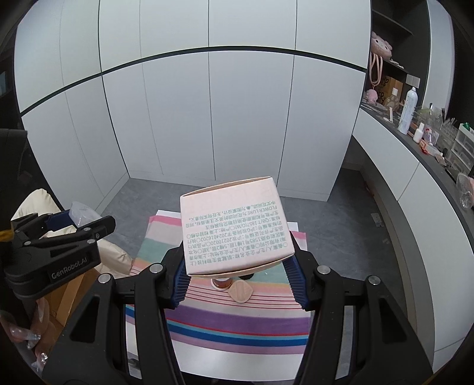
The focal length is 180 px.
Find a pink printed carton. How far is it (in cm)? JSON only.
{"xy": [233, 228], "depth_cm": 8.2}
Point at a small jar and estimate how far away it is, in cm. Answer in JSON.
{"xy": [221, 282], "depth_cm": 41.8}
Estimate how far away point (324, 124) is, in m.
0.979
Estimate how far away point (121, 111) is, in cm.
112.0
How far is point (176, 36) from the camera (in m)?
0.751
